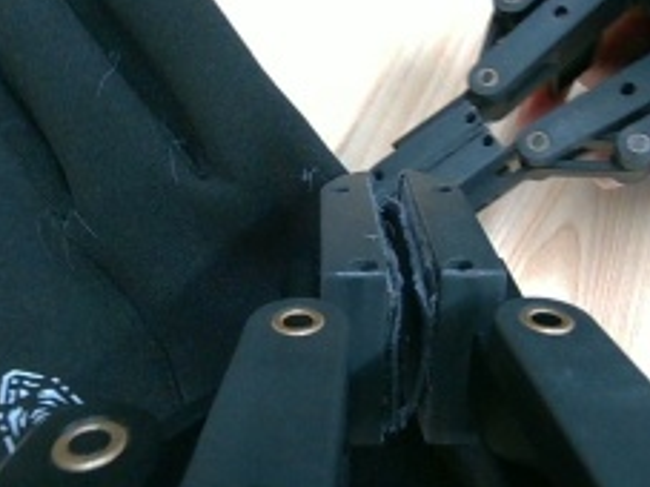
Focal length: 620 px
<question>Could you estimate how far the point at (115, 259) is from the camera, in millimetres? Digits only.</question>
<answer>158</answer>
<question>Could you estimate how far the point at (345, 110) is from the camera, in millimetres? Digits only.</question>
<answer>212</answer>
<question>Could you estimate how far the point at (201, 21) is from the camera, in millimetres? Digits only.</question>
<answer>184</answer>
